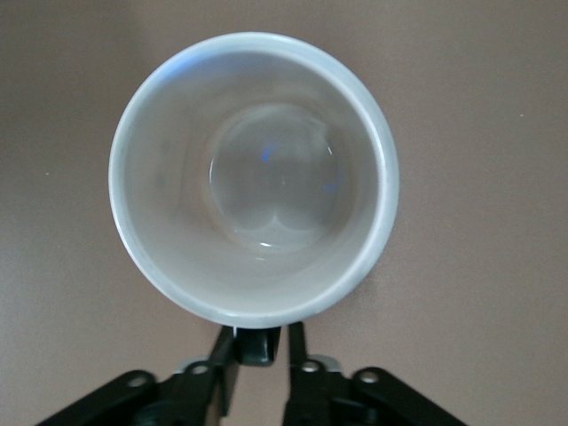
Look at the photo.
1. Depth to point 18,326, please. Use m.
The depth is 0.217 metres.
2. Camera-to-point 529,240 range (m)?
Maybe 0.190 metres.
3. Find the depth of point 212,354. Use m.
Point 212,354 sits about 0.131 metres away.
4. What's the extra depth of point 63,265 beyond point 230,388 (m)?
About 0.069 metres further away.
5. What depth does the camera see point 58,264 at (m)?
0.210 metres, roughly.
6. How far is point 529,240 away from point 230,388 (m)?
~0.176 metres
7. Let me know whether point 67,117 is farther from the camera than 0.3 metres. Answer yes or no.
no
